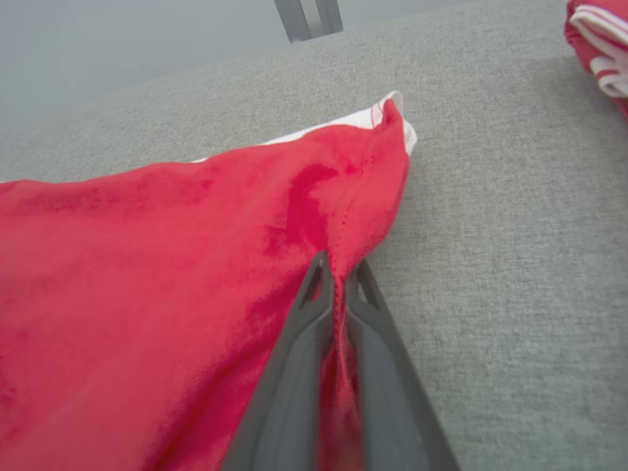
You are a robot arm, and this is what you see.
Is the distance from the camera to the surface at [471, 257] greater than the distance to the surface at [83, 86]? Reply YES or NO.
NO
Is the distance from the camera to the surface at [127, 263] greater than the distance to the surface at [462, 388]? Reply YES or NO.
YES
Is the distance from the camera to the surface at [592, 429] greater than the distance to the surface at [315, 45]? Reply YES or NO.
NO
